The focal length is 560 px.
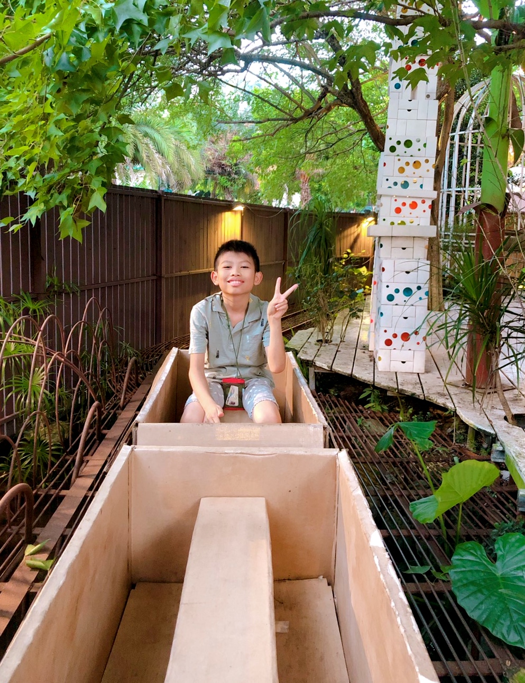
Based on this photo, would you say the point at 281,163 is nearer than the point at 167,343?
No

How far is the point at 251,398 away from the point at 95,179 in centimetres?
111

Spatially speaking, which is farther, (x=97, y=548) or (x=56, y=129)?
(x=56, y=129)

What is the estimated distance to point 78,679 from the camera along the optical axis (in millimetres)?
1087

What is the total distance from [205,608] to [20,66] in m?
1.65

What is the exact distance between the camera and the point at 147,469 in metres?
1.52

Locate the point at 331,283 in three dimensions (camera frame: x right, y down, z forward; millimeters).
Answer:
(727, -615, 5949)

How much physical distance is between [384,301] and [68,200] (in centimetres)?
263

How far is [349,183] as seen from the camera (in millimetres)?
10617

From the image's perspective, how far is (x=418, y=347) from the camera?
14.3 feet

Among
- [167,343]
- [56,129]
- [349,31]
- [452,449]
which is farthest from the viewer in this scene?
[167,343]

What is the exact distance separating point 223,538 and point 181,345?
14.8 ft

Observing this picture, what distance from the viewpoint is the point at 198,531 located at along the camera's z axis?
1372 mm

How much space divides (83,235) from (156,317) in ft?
5.36

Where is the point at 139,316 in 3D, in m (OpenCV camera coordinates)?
(-1.18, -0.24, 5.41)

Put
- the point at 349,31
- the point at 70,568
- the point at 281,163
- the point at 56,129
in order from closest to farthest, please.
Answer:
the point at 70,568, the point at 56,129, the point at 349,31, the point at 281,163

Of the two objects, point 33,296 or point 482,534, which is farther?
point 33,296

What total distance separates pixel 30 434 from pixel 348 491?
2222 millimetres

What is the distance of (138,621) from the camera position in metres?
1.41

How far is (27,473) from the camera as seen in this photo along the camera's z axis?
2426 mm

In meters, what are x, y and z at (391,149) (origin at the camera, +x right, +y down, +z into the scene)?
(1.00, -1.49, 4.37)

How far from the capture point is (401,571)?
2135 millimetres

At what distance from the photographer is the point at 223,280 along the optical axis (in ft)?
7.98
